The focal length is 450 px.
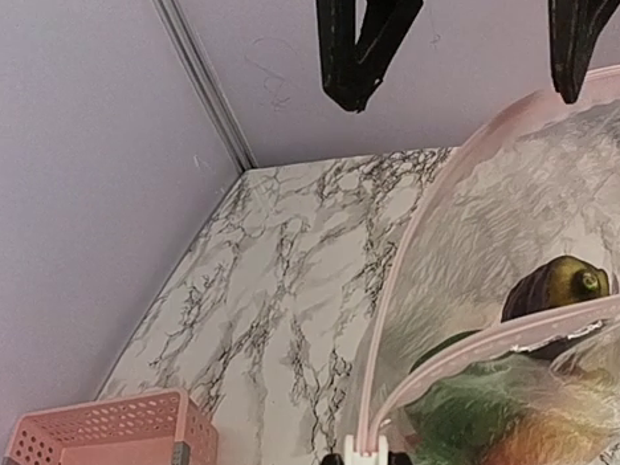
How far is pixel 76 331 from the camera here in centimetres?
58.8

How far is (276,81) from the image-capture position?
0.804 meters

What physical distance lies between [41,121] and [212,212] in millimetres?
373

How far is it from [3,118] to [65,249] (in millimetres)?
207

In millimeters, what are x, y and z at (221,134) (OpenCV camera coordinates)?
(-184, -201, 899)

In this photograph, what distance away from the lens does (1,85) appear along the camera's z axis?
500mm

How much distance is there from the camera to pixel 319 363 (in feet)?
1.597

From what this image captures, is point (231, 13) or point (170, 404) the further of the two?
point (231, 13)

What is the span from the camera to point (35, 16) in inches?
21.04

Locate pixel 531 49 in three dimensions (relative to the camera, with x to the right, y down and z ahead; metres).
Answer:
(0.333, -0.284, 0.586)

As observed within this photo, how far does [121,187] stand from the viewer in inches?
26.86

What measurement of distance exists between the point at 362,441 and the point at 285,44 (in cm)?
76.1

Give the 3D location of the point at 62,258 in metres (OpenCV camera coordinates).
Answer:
(-0.360, 0.037, 0.583)

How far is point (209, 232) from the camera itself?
0.792m

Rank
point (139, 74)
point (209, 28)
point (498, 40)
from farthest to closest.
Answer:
point (209, 28) > point (139, 74) > point (498, 40)

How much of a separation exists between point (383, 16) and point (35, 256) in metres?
0.582

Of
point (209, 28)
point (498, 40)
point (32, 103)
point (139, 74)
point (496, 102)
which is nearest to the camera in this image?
point (32, 103)

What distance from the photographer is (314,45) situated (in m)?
0.727

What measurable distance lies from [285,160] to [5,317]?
614 mm

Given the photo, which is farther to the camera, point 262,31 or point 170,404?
point 262,31

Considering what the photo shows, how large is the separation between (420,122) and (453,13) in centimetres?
20.6

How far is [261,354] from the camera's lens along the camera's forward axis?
53.1 centimetres

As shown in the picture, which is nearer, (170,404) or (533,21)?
(170,404)
